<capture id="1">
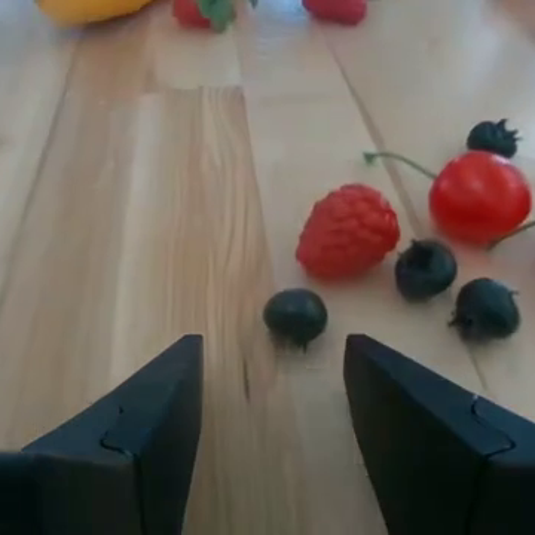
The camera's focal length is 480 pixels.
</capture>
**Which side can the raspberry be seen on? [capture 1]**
Right

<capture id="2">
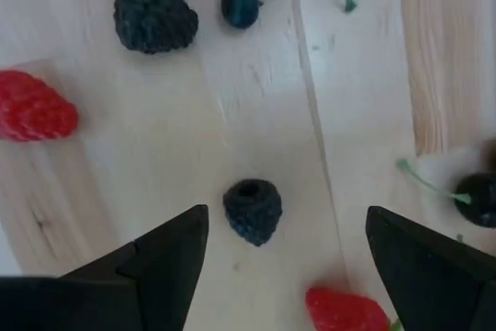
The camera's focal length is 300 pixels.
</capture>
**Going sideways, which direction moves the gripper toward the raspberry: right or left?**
Left

